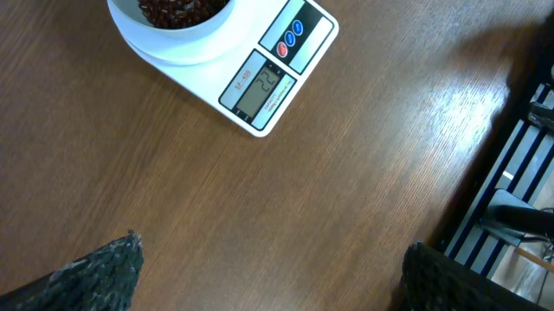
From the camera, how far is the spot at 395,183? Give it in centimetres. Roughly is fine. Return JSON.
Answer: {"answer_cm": 32}
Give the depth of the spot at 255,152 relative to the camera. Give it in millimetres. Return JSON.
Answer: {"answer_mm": 310}
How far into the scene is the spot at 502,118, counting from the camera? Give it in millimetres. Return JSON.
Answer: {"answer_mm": 324}
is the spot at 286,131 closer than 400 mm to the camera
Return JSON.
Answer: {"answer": true}
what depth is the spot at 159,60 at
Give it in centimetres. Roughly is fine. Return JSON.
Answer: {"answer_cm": 28}
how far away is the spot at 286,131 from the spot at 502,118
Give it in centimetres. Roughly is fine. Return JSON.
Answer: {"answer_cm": 25}
